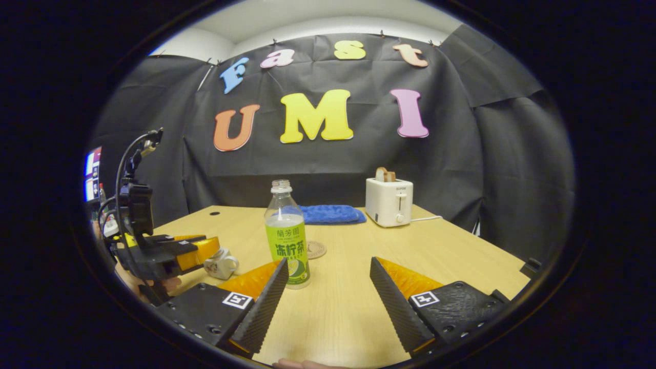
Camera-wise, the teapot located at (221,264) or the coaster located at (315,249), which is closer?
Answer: The teapot.
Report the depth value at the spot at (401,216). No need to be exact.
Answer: 49 centimetres.
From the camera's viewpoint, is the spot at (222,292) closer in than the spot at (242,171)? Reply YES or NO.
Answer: YES.
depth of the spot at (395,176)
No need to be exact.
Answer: 72 centimetres.
